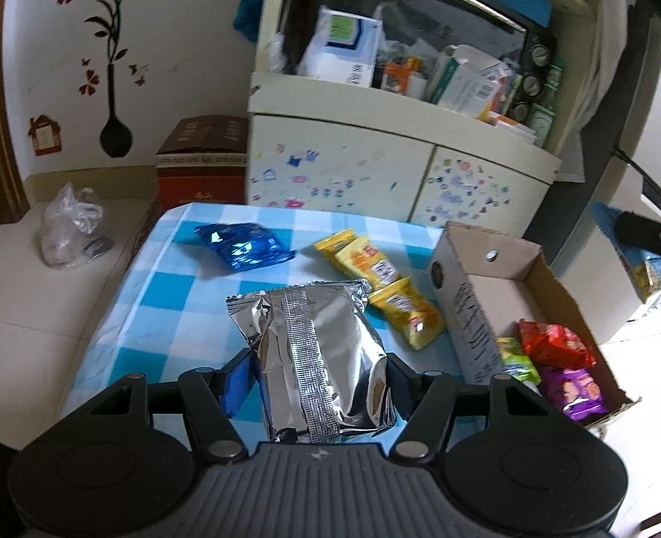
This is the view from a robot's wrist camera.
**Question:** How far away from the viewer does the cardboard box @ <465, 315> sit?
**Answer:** 12.3 inches from the camera.

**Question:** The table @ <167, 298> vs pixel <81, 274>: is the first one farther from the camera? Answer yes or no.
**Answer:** no

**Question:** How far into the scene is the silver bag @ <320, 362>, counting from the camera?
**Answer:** Depth: 4.6 inches.

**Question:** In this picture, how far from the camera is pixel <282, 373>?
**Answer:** 4.6 inches from the camera.

